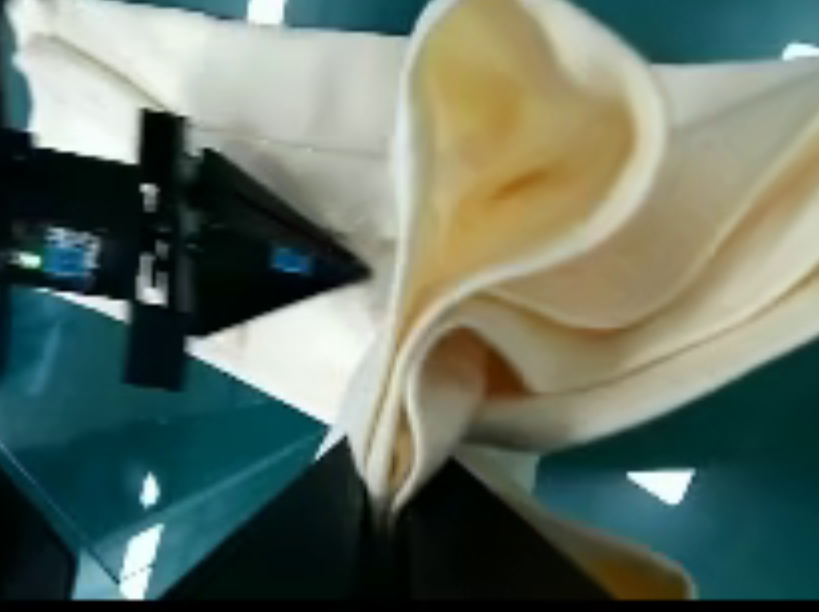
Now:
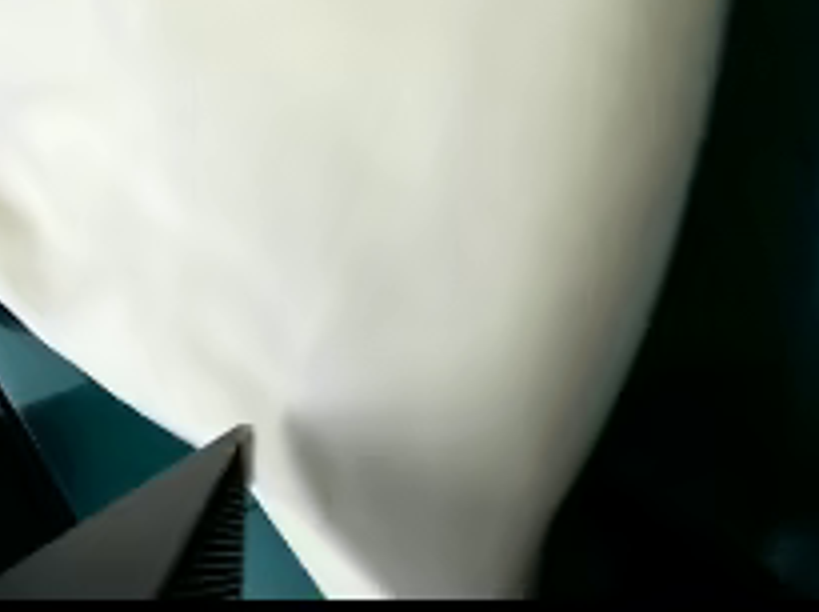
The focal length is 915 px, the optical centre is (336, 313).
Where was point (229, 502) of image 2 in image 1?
on the gripper
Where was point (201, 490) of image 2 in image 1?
on the gripper
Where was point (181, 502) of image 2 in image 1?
on the gripper
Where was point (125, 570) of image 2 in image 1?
on the gripper
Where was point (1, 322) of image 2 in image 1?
out of view
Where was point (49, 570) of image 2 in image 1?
on the gripper
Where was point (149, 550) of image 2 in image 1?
on the gripper
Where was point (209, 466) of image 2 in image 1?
on the gripper
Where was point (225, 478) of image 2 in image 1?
on the gripper
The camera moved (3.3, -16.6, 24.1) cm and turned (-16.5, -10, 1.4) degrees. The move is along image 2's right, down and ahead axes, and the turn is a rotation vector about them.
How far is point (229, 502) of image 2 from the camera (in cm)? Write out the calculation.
Match in image 1: it moves with the camera, so can't triangulate
Estimated depth ≈ 15.1 cm
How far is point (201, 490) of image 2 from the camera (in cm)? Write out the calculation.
Match in image 1: it moves with the camera, so can't triangulate
Estimated depth ≈ 13.8 cm
